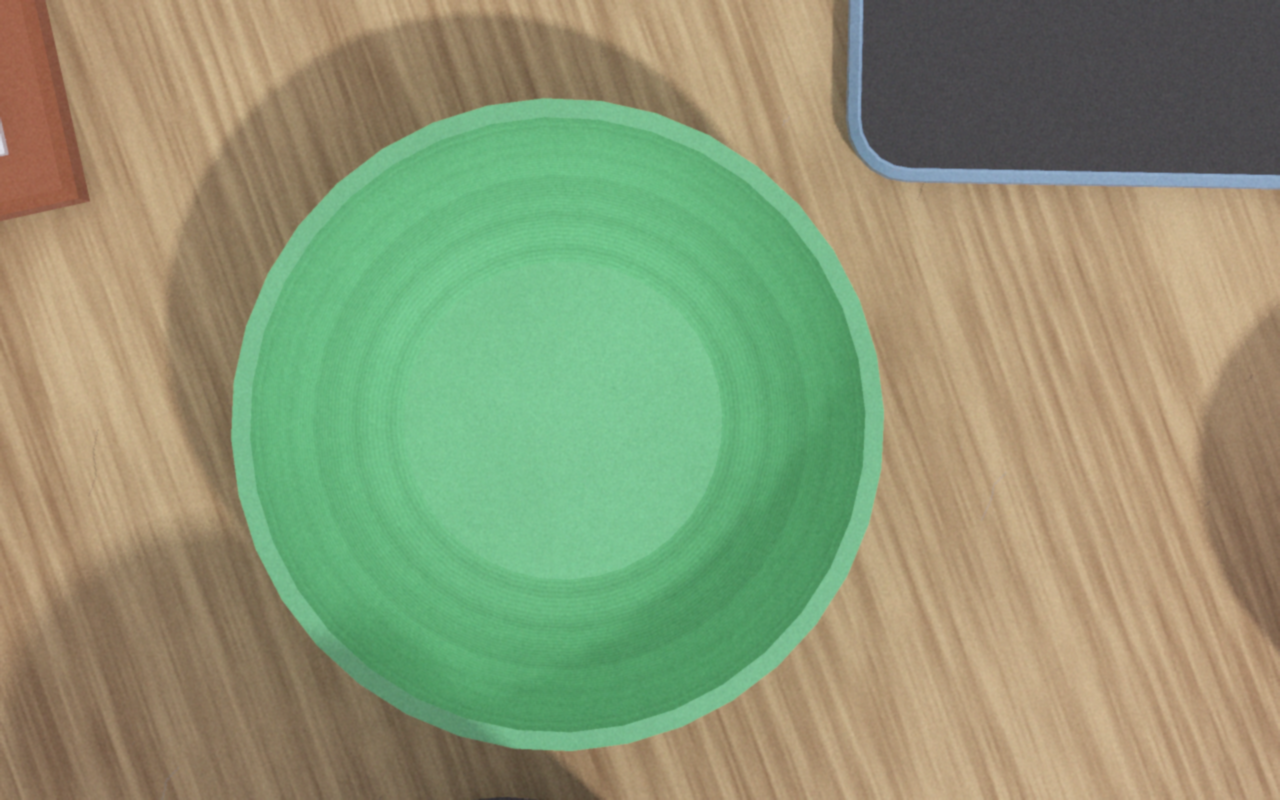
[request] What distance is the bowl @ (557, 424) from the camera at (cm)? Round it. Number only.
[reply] 47
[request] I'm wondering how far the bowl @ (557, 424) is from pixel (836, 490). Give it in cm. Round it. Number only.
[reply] 5
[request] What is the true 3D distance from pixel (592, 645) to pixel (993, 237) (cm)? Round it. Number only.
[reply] 10
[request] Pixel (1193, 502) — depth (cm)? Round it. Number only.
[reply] 48
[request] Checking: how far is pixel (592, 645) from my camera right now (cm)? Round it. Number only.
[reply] 46
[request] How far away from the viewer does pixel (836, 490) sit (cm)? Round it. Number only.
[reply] 45
